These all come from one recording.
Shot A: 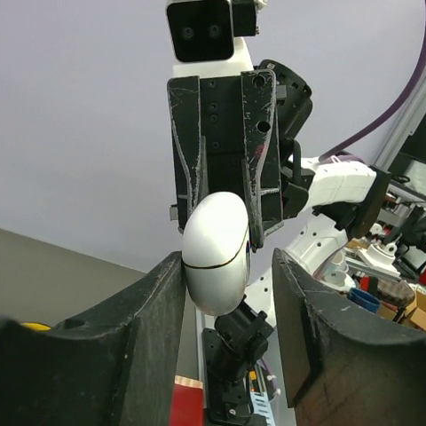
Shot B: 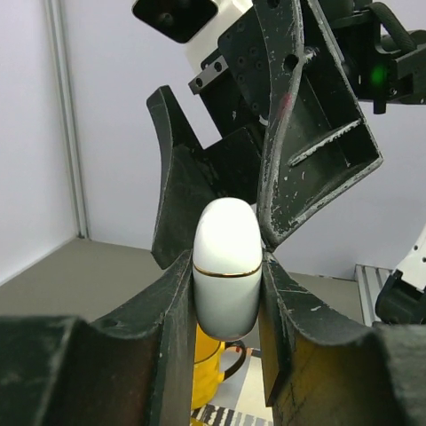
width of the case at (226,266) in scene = 2.3 centimeters
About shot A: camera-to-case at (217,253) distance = 12.9 centimeters
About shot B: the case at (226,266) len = 5.4 centimeters
